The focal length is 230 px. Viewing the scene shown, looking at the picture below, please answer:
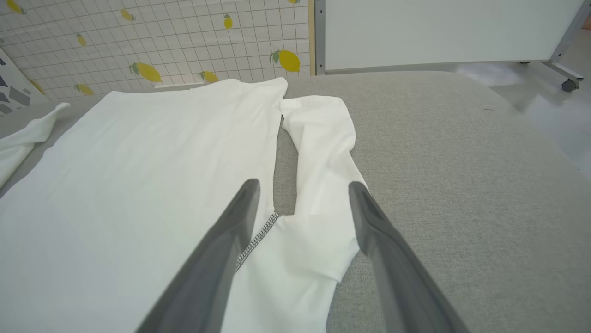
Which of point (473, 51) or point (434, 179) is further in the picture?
point (473, 51)

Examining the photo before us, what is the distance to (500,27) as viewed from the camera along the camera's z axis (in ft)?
3.00

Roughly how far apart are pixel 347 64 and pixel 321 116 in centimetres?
86.5

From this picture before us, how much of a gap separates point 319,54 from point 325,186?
0.89 meters

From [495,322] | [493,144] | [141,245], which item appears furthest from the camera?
[493,144]

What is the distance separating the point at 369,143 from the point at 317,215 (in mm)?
122

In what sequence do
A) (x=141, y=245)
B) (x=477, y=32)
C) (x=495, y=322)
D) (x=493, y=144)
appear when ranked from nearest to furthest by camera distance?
(x=495, y=322), (x=141, y=245), (x=493, y=144), (x=477, y=32)

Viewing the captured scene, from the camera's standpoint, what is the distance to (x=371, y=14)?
89.3 cm

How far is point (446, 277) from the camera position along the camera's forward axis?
182mm

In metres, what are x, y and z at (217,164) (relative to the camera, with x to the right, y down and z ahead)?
(-0.094, -0.002, 0.274)

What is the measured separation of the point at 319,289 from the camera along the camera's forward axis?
185 millimetres

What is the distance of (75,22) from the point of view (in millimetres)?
779

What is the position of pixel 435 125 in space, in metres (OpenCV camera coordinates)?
(0.191, -0.056, 0.307)

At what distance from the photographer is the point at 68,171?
28.8cm

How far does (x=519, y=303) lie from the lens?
0.17m

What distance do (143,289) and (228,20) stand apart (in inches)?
34.04

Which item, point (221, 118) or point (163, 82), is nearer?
point (221, 118)

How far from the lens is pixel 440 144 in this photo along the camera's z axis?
0.28 metres

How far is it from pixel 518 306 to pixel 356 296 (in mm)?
124

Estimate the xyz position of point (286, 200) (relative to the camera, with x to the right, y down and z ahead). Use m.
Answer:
(-0.008, 0.035, 0.237)

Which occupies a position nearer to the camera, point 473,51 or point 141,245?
point 141,245

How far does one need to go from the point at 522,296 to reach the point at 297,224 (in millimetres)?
189

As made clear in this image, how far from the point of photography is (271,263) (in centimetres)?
19.9
